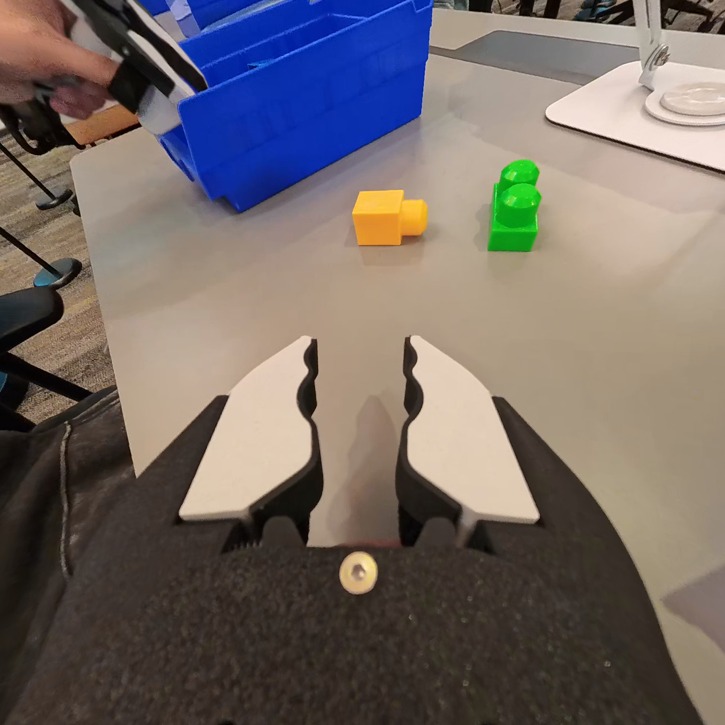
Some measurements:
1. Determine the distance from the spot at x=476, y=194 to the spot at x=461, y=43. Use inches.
Roughly 16.7 inches in a straight line.
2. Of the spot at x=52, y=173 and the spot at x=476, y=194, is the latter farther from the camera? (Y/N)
N
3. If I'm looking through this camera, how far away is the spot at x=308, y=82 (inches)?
I'd say 11.2 inches.
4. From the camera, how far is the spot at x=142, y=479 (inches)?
Its depth is about 2.7 inches.
